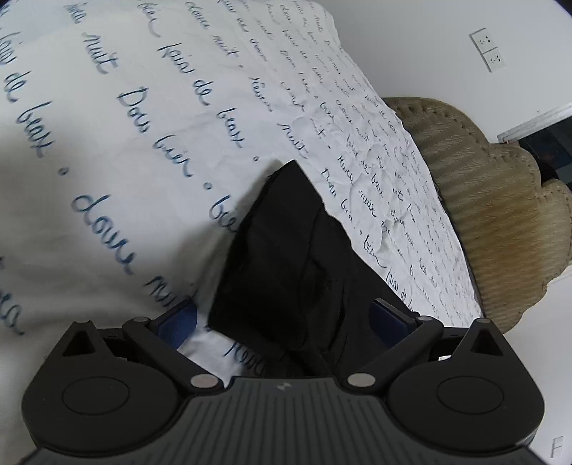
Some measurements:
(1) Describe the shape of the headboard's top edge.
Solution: Curved and scalloped.
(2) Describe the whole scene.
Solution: A dark piece of cloth lies on a bed covered in white fabric printed with blue cursive writing. A brown padded headboard stands against a pale wall at the upper right, with white electrical fittings on the wall above it. Black gripper fingers reach in from the bottom edge.
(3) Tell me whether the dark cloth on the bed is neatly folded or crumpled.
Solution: The dark cloth is crumpled.
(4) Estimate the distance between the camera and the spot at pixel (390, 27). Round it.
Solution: Approximately 70 centimetres
